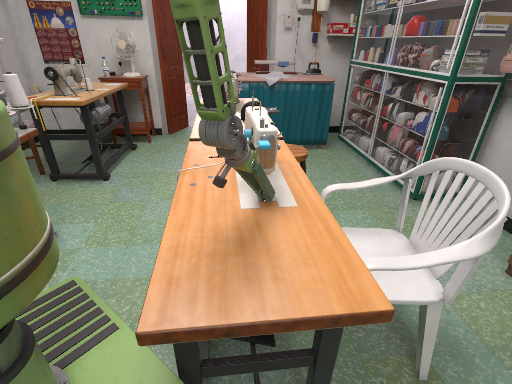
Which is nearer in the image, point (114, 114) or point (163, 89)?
point (114, 114)

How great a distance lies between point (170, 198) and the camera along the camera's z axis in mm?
2466

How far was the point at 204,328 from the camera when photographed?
51.4 cm

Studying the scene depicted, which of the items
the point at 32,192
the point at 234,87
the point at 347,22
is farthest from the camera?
the point at 347,22

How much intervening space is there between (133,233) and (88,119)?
3.847ft

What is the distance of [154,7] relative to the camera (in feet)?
11.025

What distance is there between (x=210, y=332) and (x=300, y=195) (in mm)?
553

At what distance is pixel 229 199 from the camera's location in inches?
36.41

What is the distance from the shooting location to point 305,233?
30.27 inches

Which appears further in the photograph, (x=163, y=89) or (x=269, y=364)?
(x=163, y=89)

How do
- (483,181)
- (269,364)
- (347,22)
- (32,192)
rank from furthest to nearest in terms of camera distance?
(347,22) > (483,181) > (269,364) > (32,192)

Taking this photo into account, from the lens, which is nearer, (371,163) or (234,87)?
(234,87)

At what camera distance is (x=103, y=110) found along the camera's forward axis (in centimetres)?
271.0

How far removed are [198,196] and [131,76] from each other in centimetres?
313.2

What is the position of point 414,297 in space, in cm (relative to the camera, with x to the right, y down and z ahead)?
(55.5, 36.9, 100.5)

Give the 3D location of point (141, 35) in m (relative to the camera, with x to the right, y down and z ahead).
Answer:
(-1.394, -1.906, 3.493)

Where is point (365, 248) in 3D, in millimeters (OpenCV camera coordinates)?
(473, 244, 1239)

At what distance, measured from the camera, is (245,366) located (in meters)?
0.776

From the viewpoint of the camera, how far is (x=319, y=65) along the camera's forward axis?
12.788ft

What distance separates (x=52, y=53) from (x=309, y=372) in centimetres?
430.7

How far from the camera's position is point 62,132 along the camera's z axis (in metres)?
3.899

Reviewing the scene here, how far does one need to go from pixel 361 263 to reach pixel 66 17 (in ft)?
13.818

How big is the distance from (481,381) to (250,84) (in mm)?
2994
